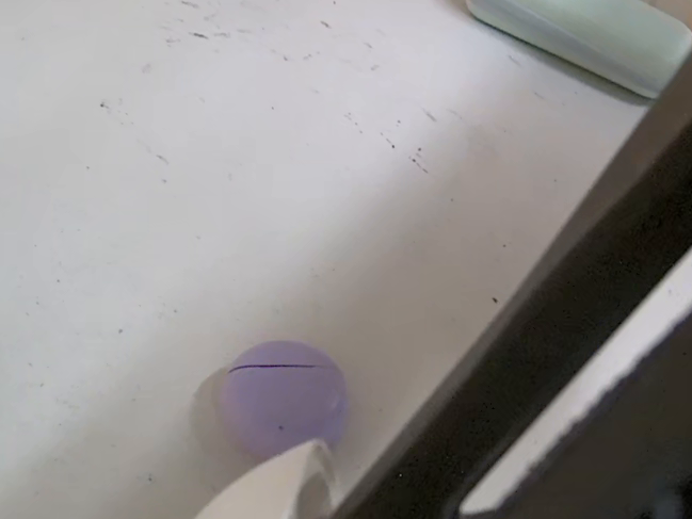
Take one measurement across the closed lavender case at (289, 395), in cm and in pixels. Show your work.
Actual size ≈ 4.9 cm
Edge pixels: (219, 409), (345, 385)
Size in pixels = √((345 - 219)² + (409 - 385)²) = 128 px
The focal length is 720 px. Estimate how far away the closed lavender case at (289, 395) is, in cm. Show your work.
Distance from the camera = focal length · actual size / size in pixels = 720 · 4.9 / 128 = 27.6 cm
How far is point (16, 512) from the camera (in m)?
0.244
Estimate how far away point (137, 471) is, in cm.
26.3
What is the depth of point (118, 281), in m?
0.317
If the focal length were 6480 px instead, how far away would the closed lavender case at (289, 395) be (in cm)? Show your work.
Distance from the camera = focal length · actual size / size in pixels = 6480 · 4.9 / 128 = 248.1 cm
